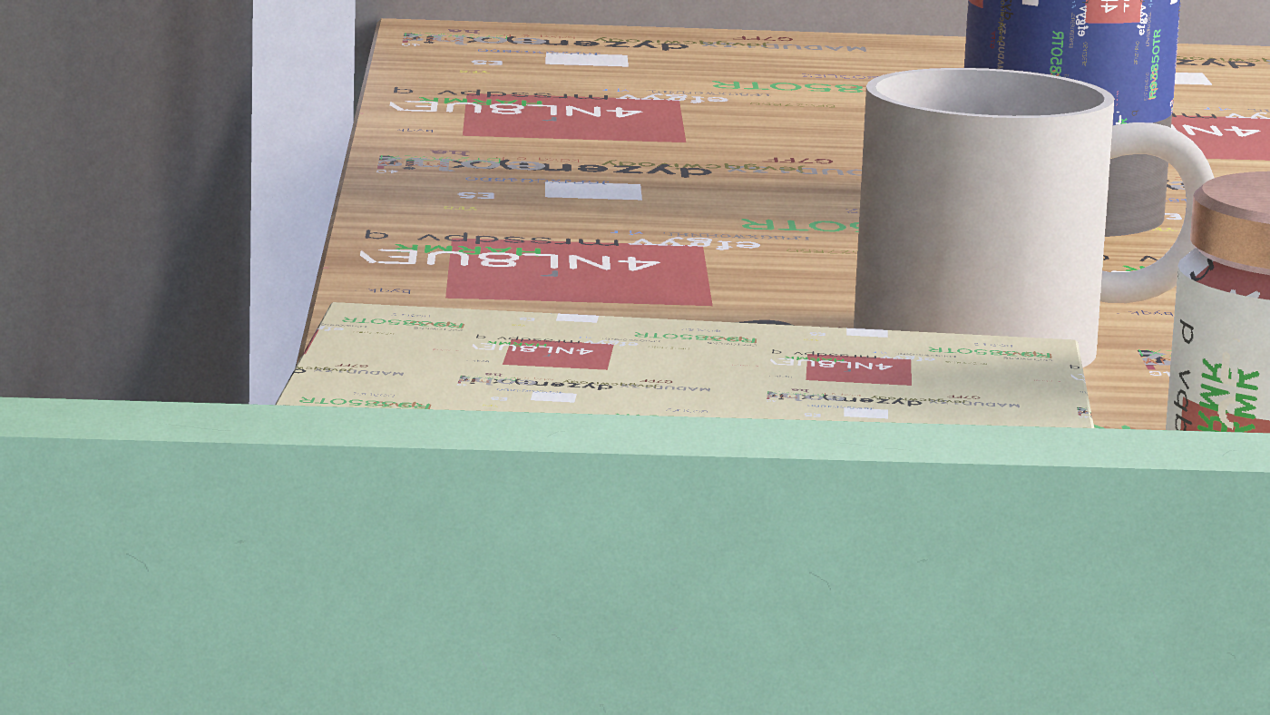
From the spot at pixel column 1219, row 264, how far is the mug at pixel column 1000, row 205? Reply in plain English. -> That's roughly 0.234 m.
From the spot at pixel column 256, row 97, how far is the spot at pixel column 593, row 546? Reply in plain English. -> That's roughly 3.055 m.
From the spot at pixel column 969, row 372, how far is the spot at pixel column 253, row 214? Reply in plain English. -> That's roughly 2.692 m.
From the spot at pixel column 788, row 519, how far is the spot at pixel column 728, row 652? Reply in plain English. -> That's roughly 0.022 m.
What distance separates the spot at pixel column 256, row 97 from the camera? Reply in plain English. -> 3.574 m from the camera.
Compare the depth of the spot at pixel column 728, row 652 and the mug at pixel column 1000, row 205. Which is farther? Reply in plain English. -> the mug at pixel column 1000, row 205
distance from camera to the spot at pixel column 253, row 214? Reply in plain English. -> The depth is 3.604 m.
Looking at this photo, what's the depth of the spot at pixel column 593, row 546? Reply in plain English. -> 0.552 m.
